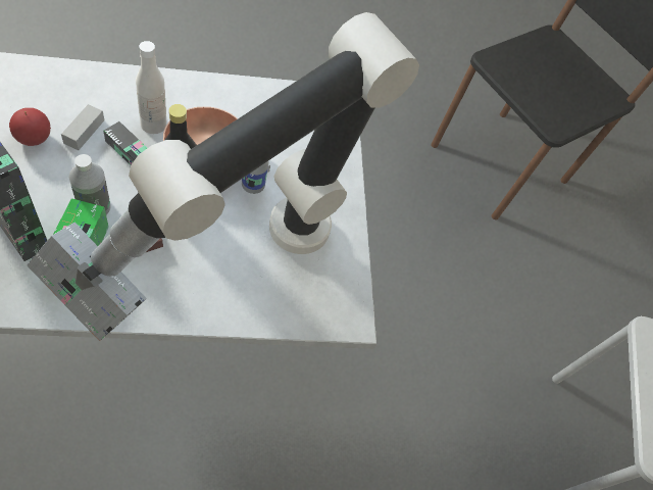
So how far away from us is the block at (83, 127) in this picture in metres? Reply in plain English. Answer: The depth is 1.4 m.
So how far away from us is the spot at pixel (207, 119) in this picture in metres? Reply in plain English. Answer: The depth is 1.4 m.
So how far away from us is the bottle at (89, 183) in this picture in metres? Reply in plain English. Answer: The depth is 1.2 m.
